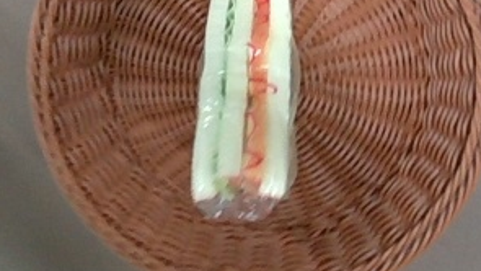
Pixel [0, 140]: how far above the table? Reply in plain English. Its height is 0.000 meters.
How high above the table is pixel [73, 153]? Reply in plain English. Its height is 0.044 meters.
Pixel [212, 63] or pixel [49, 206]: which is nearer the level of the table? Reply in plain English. It's pixel [49, 206].
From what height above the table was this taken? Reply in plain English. It's 0.431 meters up.
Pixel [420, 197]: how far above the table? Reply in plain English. It's 0.037 meters up.
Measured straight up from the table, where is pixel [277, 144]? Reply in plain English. It's 0.106 meters up.
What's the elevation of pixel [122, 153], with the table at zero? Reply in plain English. It's 0.016 meters up.
